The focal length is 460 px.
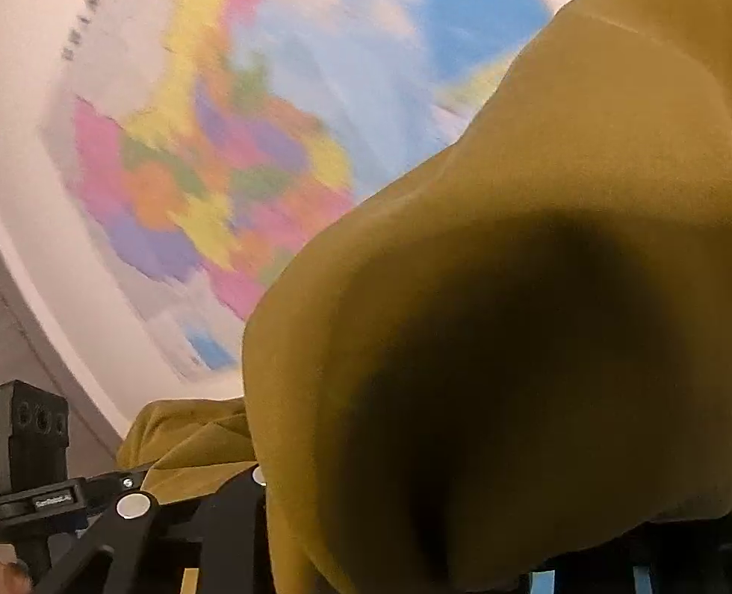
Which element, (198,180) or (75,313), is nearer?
(198,180)

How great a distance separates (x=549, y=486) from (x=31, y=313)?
1.638m

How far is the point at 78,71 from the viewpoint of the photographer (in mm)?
563

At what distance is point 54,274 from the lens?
3.382 feet

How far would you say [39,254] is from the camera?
1.035 metres

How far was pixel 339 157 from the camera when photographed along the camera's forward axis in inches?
16.74

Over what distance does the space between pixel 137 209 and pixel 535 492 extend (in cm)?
72.2

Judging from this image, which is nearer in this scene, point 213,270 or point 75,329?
point 213,270

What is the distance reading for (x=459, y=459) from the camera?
0.212 feet

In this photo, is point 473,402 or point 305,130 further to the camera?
point 305,130

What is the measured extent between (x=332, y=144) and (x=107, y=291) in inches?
27.61

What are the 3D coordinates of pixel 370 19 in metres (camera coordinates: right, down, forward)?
(0.000, -0.231, 0.336)

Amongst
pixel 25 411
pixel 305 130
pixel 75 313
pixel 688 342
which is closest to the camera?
pixel 688 342

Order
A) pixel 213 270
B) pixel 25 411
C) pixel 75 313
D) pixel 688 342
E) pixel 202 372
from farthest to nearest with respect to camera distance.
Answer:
pixel 75 313 > pixel 202 372 > pixel 213 270 > pixel 25 411 > pixel 688 342

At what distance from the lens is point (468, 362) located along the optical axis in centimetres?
6.2

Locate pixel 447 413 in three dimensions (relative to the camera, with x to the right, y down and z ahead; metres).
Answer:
(0.011, 0.017, 0.063)

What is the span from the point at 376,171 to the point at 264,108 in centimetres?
14.0

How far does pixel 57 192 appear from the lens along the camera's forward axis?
0.790 meters

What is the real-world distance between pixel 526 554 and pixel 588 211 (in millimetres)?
53

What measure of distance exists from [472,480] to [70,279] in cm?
118.0

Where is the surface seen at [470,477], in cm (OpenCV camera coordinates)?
(1.5, 2.7, 6.4)

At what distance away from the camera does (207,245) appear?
0.602 m

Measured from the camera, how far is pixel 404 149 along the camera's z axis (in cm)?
38.9
